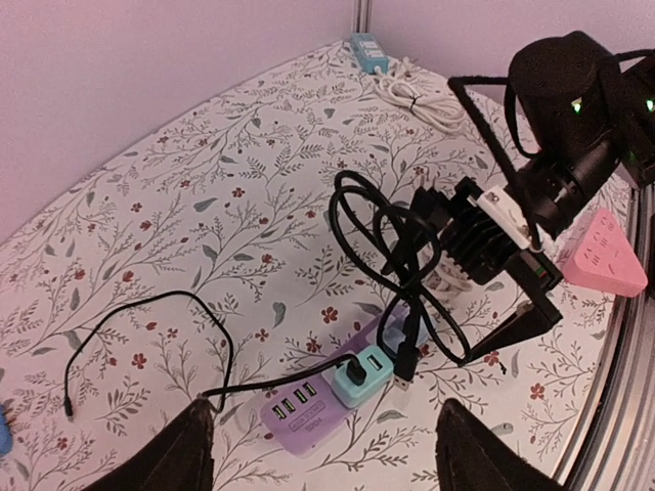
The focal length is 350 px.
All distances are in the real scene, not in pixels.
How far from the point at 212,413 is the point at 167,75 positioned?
491 mm

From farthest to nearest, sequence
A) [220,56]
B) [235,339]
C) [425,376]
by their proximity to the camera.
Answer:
[220,56] → [235,339] → [425,376]

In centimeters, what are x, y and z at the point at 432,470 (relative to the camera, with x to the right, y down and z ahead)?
(9.3, 19.6, 24.5)

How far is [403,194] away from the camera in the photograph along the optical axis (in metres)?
0.433

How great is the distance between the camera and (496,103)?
1.927ft

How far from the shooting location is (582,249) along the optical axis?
0.348 metres

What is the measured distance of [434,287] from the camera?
0.353 meters

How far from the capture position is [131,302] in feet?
1.108

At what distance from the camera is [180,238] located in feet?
1.276

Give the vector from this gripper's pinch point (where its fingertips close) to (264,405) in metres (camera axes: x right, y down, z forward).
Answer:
(-0.047, 0.079, 0.162)

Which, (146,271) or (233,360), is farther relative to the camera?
(146,271)

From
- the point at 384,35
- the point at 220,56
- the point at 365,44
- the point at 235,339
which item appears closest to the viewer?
the point at 235,339

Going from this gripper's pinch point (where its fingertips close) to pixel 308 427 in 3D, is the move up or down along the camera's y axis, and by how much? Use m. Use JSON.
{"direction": "down", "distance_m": 0.093}

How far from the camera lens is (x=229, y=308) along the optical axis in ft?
1.109

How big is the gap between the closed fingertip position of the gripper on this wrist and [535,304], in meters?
0.175

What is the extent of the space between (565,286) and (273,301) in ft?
1.122

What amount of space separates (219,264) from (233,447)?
19.2 centimetres

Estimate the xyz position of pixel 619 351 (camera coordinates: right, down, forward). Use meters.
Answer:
(0.355, 0.132, 0.299)

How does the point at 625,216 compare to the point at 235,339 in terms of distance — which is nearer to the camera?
the point at 235,339

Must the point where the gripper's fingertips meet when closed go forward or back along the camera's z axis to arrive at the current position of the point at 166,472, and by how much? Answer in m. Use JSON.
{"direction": "back", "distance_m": 0.032}

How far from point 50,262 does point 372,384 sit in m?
0.423

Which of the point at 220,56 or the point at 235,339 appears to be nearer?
the point at 235,339

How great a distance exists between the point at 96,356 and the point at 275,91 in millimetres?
505

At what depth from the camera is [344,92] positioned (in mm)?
583

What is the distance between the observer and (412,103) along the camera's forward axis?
0.530 m

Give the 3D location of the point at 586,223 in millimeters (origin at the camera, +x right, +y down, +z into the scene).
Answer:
(373, -24, 398)

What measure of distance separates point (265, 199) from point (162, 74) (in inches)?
11.29
